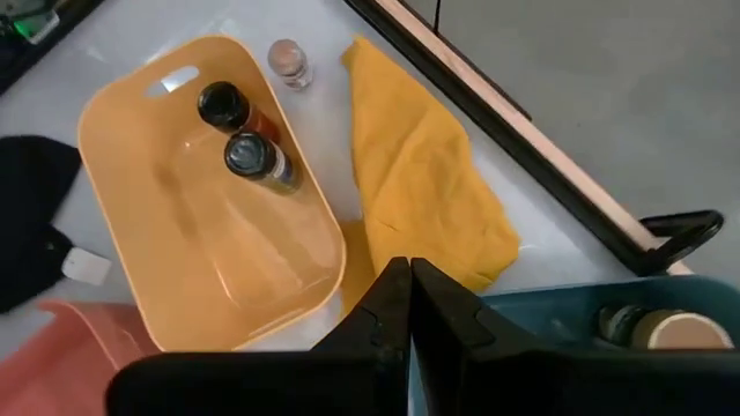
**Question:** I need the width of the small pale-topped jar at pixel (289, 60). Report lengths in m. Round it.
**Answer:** 0.04

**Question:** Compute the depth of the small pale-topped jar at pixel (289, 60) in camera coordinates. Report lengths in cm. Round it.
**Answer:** 41

